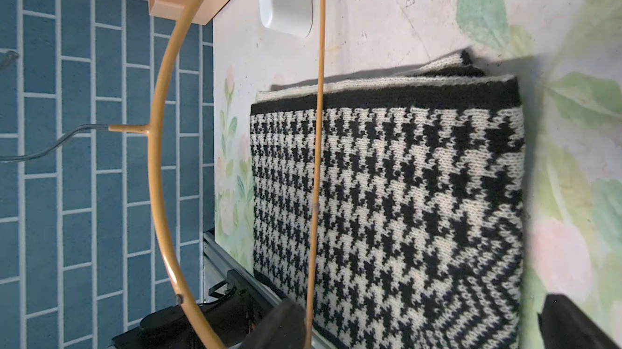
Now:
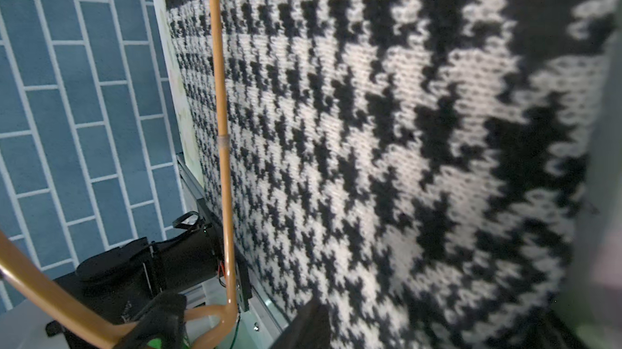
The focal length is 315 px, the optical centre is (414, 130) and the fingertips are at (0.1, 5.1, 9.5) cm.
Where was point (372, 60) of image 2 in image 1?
[426, 152]
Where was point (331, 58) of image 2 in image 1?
[400, 151]
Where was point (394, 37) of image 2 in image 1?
[439, 143]
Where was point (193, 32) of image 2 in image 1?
[280, 131]
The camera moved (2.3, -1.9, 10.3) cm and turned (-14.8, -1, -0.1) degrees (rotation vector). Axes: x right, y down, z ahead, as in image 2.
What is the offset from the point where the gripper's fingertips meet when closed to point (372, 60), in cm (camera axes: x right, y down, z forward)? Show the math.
Same point in image 1: (426, 152)
Lens distortion: small
Corrected for the turn = (426, 152) rotated by (14.8, 1, 0.1) degrees = (432, 70)
Parallax in x = 432 - 372 = 60 px
Pixels from centre = 432 - 414 = 18 px
Depth = (focal length × move right - pixels from centre × move ahead) / parallax = (315 × 2.3 - 18 × 10.3) / 60 = (724.5 - 185.4) / 60 = 539.1 / 60 = 9.0 cm
Right of the camera = (x - centre x) × depth / focal length = (372 - 414) × 9.0 / 315 = -1.2 cm
Down from the camera = (y - centre y) × depth / focal length = (60 - 130) × 9.0 / 315 = -2.0 cm
Offset = (right, down, depth) - fingertips = (-1.2, -2.0, 9.0) - (0.1, 5.1, 9.5) = (-1.3, -7.1, -0.5) cm
Between the fingers? no
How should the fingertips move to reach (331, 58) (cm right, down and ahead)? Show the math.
Same point in image 1: (400, 151)
Lens distortion: small
Corrected for the turn = (400, 151) rotated by (14.8, 1, 0.1) degrees = (405, 69)
Parallax in x = 405 - 331 = 74 px
Pixels from centre = 405 - 414 = -9 px
Depth = (focal length × move right - pixels from centre × move ahead) / parallax = (315 × 2.3 - (-9) × 10.3) / 74 = (724.5 - (-92.7)) / 74 = 817.2 / 74 = 11.0 cm
Right of the camera = (x - centre x) × depth / focal length = (331 - 414) × 11.0 / 315 = -2.9 cm
Down from the camera = (y - centre y) × depth / focal length = (58 - 130) × 11.0 / 315 = -2.5 cm
Offset = (right, down, depth) - fingertips = (-2.9, -2.5, 11.0) - (0.1, 5.1, 9.5) = (-3.0, -7.6, 1.5) cm
Between the fingers? no
